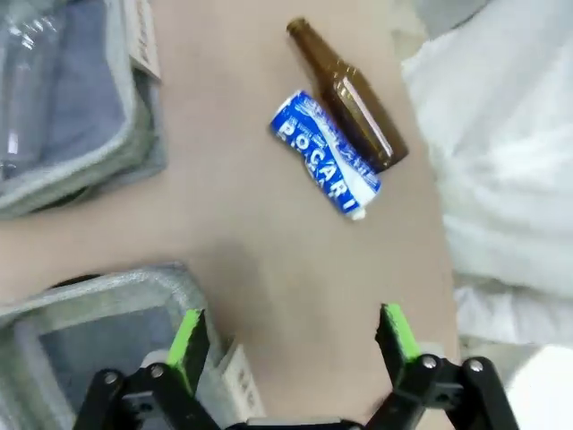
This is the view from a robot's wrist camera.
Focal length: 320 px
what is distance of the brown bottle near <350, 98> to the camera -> around 31.3cm
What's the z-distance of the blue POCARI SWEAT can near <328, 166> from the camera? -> around 30.8cm
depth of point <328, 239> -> around 34.6cm
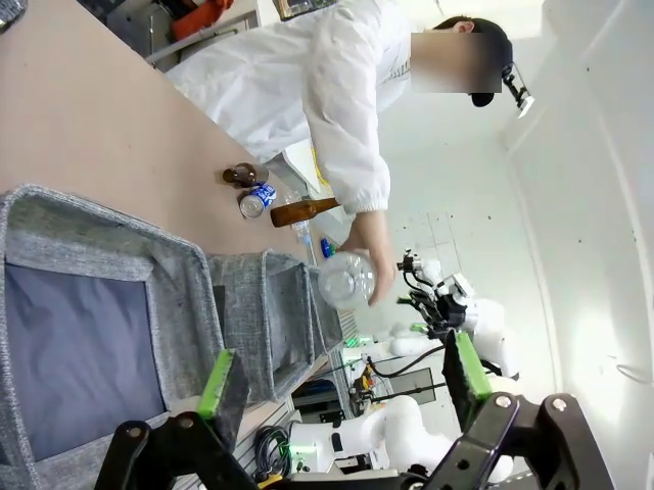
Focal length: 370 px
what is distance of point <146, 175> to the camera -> around 44.4cm
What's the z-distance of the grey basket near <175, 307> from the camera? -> around 43.2cm
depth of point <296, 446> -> around 95.8cm
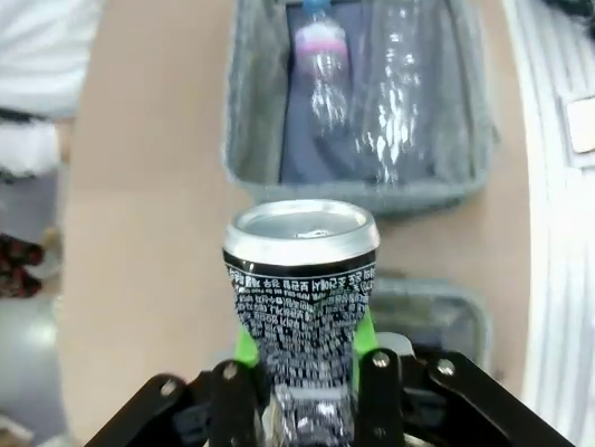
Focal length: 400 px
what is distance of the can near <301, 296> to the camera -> around 10.8cm
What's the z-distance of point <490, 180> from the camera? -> around 38.2cm
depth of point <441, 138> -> around 38.4cm
